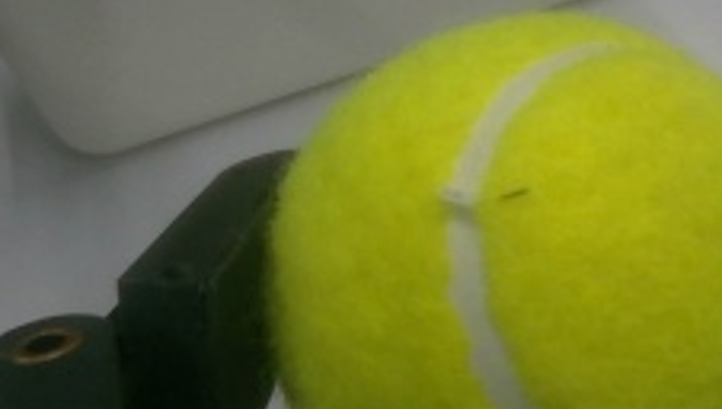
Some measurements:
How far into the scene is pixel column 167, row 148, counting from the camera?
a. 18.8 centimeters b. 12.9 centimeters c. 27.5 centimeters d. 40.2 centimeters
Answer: c.
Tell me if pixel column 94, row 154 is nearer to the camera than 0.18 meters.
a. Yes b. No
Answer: b.
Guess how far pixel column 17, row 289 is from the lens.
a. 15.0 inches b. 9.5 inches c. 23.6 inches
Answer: b.
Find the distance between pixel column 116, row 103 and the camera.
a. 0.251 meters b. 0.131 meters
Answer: a.
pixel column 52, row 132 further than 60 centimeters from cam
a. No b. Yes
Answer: a.
